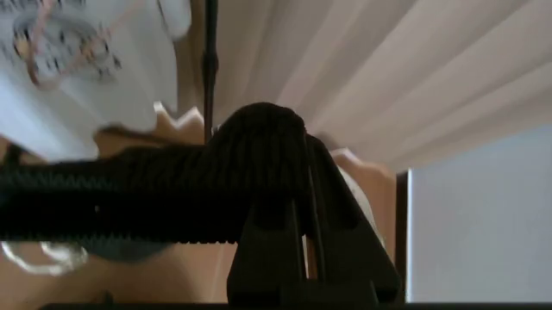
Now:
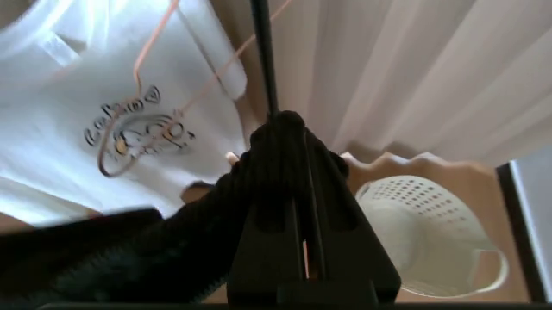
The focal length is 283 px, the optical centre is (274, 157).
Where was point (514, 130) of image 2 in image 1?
[419, 143]
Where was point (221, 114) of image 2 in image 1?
[156, 50]
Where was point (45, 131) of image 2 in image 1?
out of view
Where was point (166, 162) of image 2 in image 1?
[79, 86]
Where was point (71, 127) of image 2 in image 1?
out of view
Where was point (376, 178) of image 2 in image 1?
hidden
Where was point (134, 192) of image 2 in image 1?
[31, 109]
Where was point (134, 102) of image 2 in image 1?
out of view
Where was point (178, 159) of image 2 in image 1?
[95, 88]
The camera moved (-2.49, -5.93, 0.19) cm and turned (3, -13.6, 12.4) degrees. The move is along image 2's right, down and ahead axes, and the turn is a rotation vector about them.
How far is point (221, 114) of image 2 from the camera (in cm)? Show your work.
Same point in image 1: (156, 50)
Lens distortion: small
Corrected for the turn = (156, 50) rotated by (-3, 13.6, -12.4) degrees = (213, 92)
Parallax in y = 92 - 114 = -22 px
Pixels from centre = 92 - 157 = -65 px
Depth = (focal length × move down - pixels from centre × move ahead) / parallax = (283 × (-5.93) - (-65) × 0.19) / (-22) = (-1678.19 - (-12.35)) / (-22) = -1665.84 / (-22) = 75.7 cm
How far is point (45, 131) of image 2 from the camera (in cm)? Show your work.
Same point in image 1: out of view, so can't triangulate
Depth by eye ≈ 43.9 cm
